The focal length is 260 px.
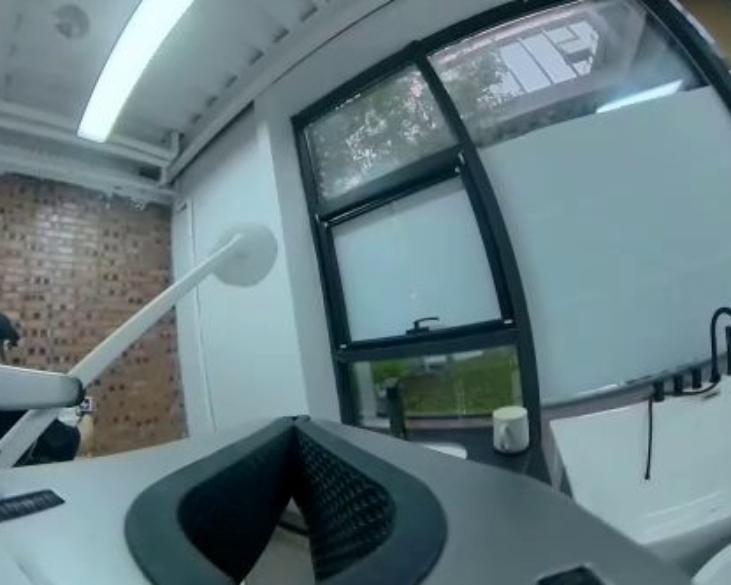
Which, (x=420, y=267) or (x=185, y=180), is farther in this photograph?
(x=185, y=180)

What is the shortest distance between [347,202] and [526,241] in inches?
60.90

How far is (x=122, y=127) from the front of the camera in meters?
2.24

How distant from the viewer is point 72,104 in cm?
155.5

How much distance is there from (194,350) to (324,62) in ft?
12.29

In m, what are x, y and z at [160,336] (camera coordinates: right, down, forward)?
(-2.726, 0.638, 2.889)

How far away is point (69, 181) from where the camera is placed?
6.347 ft

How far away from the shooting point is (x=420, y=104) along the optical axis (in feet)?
7.48

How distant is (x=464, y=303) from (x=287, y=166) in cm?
211.1

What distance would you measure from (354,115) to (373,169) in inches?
29.57

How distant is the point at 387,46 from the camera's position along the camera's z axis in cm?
225.0

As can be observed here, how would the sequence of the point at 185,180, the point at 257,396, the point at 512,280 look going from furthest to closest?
the point at 185,180 → the point at 257,396 → the point at 512,280

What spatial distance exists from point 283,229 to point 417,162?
1303 millimetres

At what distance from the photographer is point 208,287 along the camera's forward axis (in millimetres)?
2751

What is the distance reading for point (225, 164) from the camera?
107.97 inches

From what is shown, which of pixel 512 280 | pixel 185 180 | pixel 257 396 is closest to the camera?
pixel 512 280

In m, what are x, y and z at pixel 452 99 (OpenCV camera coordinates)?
(0.885, -1.742, 2.167)

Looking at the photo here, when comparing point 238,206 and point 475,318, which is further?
point 238,206

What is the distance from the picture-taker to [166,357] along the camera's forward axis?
9.504ft

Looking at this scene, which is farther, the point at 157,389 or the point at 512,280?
the point at 157,389

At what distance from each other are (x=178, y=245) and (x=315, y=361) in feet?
8.96

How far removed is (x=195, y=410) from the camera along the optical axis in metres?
2.83

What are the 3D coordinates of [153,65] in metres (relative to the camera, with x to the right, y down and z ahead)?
(-2.156, -2.559, 1.743)
